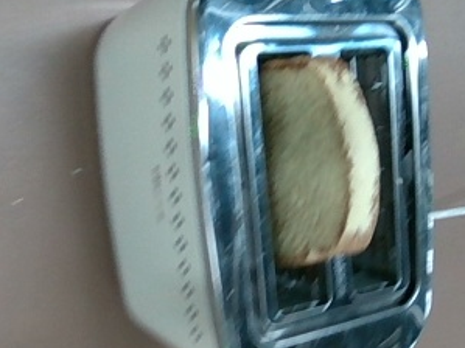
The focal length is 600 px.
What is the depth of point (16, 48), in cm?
41.5
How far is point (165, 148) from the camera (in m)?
0.326
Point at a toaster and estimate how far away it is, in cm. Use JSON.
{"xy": [296, 336], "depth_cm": 32.8}
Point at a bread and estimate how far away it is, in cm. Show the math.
Location: (324, 159)
Endpoints: (313, 58), (331, 256)
Size in pixels = √((331 − 313)² + (256 − 58)²) = 199 px
Real size ≈ 9.8 cm
Depth = focal length × real size ÷ size in pixels = 600 × 9.8 ÷ 199 = 29.5 cm
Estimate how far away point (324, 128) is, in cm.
28.9
